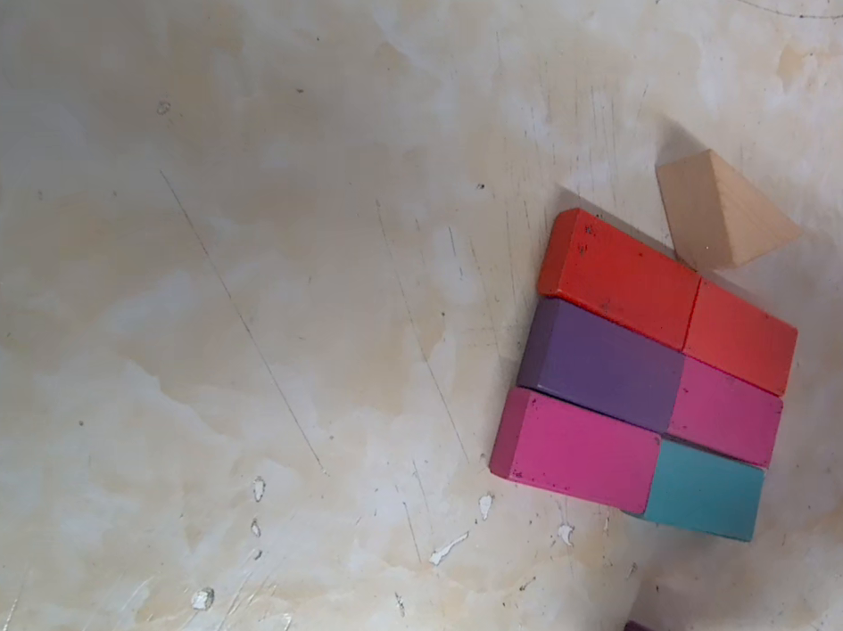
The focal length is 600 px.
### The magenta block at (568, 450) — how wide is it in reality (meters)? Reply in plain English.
0.028 m

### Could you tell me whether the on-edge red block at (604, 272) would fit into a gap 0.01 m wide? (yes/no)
No.

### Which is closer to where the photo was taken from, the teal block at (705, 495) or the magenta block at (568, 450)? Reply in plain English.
The nearer one is the magenta block.

